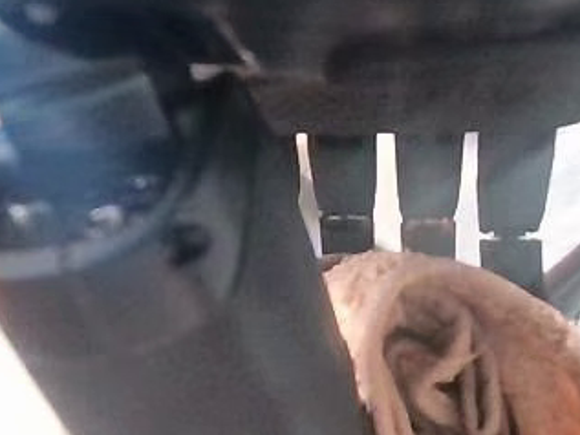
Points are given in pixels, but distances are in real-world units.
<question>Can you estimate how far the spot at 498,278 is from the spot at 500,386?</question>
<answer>Roughly 1.8 cm.</answer>
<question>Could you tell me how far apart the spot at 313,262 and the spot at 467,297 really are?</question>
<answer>Roughly 3.4 cm.</answer>
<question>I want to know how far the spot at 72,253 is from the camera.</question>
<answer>Roughly 5.1 cm.</answer>
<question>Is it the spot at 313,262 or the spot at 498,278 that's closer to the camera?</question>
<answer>The spot at 313,262.</answer>
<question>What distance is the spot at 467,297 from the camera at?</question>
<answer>Roughly 8.6 cm.</answer>
